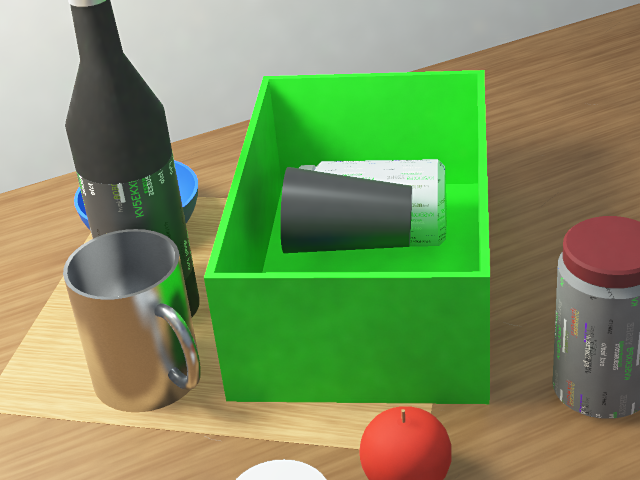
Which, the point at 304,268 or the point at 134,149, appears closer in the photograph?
the point at 134,149

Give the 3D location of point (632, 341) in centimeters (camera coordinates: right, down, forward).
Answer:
(21.3, 6.9, 79.0)

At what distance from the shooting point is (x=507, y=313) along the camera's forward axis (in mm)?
944

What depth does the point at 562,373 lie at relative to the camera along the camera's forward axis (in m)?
0.834

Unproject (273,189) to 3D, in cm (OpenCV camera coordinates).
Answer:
(-4.3, -4.7, 107.1)

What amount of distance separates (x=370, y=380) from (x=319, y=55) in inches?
27.03

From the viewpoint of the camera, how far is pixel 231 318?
32.94 inches

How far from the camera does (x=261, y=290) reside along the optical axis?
818 millimetres

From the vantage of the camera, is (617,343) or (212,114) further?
(212,114)

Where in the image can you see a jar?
[599, 318]

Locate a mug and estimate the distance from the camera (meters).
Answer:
(133, 323), 0.835 meters

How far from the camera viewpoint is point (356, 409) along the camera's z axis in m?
0.868

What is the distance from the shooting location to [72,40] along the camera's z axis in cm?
130.8

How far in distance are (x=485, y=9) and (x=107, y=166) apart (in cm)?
80.5

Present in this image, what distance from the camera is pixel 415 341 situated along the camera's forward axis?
2.730 ft

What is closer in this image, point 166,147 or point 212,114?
point 166,147

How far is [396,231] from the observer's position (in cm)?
92.3

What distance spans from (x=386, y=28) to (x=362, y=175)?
1.764 feet

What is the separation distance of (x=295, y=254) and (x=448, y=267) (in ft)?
0.449
